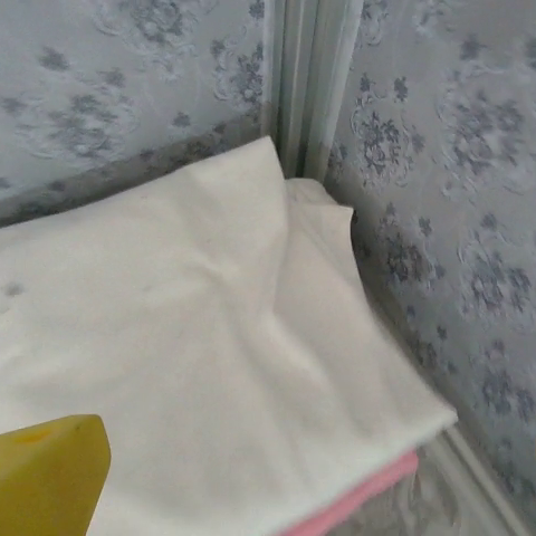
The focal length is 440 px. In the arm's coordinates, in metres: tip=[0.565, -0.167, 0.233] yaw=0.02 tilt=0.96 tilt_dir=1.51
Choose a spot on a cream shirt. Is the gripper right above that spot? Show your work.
Cream shirt: pixel (173, 369)
Going straight down, the gripper lands at: (294, 478)
Gap right in the image: about -0.063 m
Gap up in the image: about 0.053 m
Image right, in the arm's axes = (cos(yaw), sin(yaw)) = (cos(0.02), sin(0.02)) = (1.000, 0.020)
Image up, in the arm's axes = (-sin(yaw), cos(yaw)) = (-0.020, 1.000)
Move = gap right * image right + gap up * image up = -0.063 * (1.000, 0.020) + 0.053 * (-0.020, 1.000) = (-0.064, 0.052) m
New position = tip + move = (0.565, -0.167) + (-0.064, 0.052) = (0.501, -0.115) m
Distance to move = sqrt((-0.064)^2 + 0.052^2) = 0.082 m
Lined up (within 0.02 m)? 0.082 >= 0.02, so no
